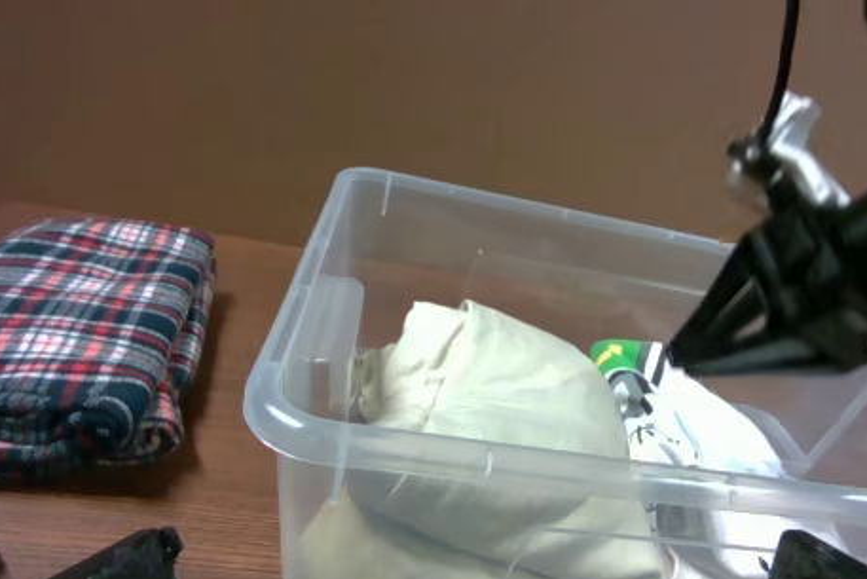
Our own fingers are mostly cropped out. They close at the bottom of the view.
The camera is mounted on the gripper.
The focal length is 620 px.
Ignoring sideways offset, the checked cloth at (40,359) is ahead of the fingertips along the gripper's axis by 0.189 m.
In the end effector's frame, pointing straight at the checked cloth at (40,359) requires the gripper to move down.
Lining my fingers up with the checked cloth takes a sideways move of 0.210 m left.
